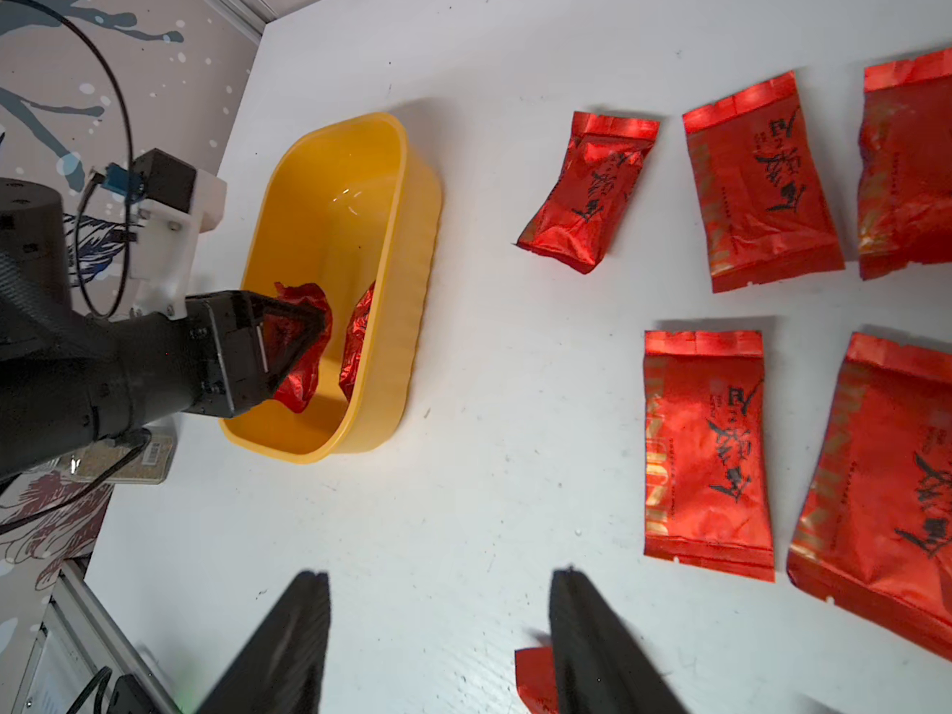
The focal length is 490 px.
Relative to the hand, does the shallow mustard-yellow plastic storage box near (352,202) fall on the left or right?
Left
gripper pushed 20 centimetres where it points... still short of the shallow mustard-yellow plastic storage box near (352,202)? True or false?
True
